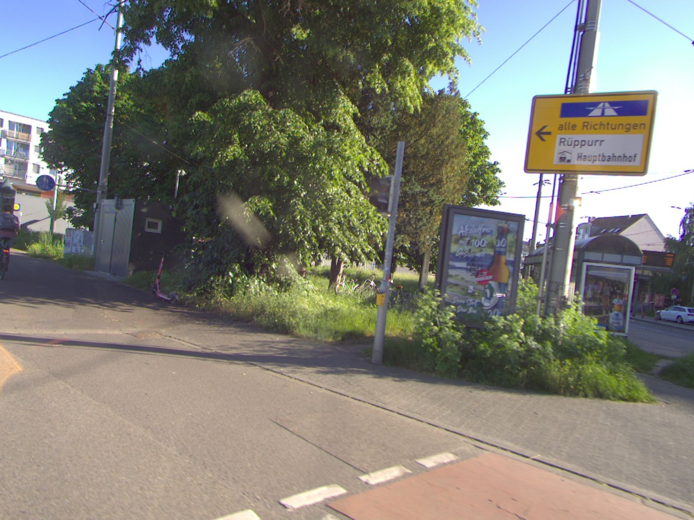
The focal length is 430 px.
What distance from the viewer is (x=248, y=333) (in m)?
7.96

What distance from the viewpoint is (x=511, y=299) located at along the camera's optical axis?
23.8 feet

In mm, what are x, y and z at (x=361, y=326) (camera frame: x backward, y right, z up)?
(-9191, 324, -1385)

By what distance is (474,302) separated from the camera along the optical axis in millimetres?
7158

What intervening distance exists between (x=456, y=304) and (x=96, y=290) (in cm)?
910

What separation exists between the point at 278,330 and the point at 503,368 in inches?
164

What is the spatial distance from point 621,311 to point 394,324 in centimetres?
675

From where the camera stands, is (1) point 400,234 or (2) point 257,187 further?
(1) point 400,234

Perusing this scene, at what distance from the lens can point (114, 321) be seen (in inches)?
312

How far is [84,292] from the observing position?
10.4 meters

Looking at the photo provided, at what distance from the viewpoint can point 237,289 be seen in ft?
32.7

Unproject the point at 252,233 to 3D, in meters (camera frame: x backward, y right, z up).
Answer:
(-10.65, -2.37, 0.63)

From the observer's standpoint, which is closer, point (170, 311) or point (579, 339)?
point (579, 339)

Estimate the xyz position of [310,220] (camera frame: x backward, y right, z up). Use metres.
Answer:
(-8.91, -0.76, 0.79)

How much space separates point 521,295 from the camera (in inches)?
323

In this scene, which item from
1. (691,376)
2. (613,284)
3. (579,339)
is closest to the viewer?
(579,339)

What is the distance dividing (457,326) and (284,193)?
4.91 meters

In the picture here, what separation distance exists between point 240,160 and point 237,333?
12.2 ft

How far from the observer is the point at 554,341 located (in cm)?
694

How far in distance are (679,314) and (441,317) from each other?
1593 inches

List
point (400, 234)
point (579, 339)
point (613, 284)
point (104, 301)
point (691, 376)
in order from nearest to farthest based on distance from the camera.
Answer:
point (579, 339)
point (691, 376)
point (104, 301)
point (613, 284)
point (400, 234)

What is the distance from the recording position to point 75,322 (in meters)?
7.44

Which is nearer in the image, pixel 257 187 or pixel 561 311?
pixel 561 311
